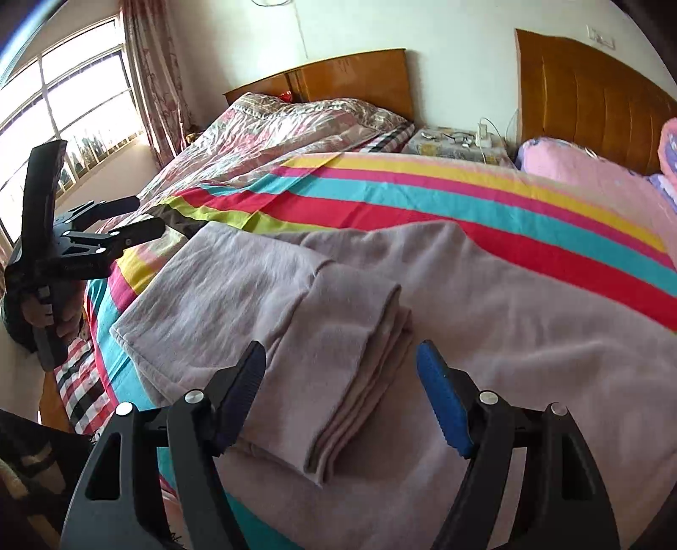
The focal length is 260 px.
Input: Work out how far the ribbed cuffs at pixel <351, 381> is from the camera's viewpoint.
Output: About 15.7 centimeters.
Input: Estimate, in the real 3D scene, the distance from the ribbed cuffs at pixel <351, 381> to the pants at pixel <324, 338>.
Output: About 3.5 centimeters.
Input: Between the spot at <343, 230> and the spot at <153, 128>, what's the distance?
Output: About 234.0 centimeters.
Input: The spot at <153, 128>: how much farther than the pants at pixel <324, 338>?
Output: About 131.9 centimeters.
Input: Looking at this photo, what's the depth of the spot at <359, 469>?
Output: About 12.8 centimeters.
